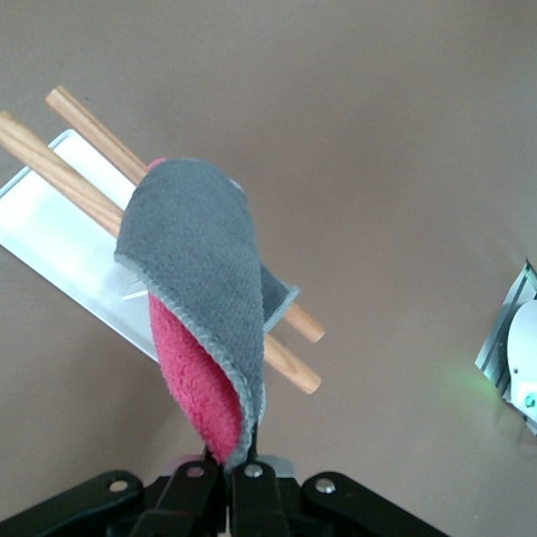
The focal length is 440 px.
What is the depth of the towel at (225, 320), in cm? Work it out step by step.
Physical size ≈ 9.2 cm
Edges: (161, 163), (263, 412)
Apparent size = √((263 − 161)² + (412 − 163)²) = 269 px
Depth = focal length × physical size / apparent size = 440 × 9.2 / 269 = 15.0 cm
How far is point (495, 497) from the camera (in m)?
0.55
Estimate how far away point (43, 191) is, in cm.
33.2
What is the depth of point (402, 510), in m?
0.10
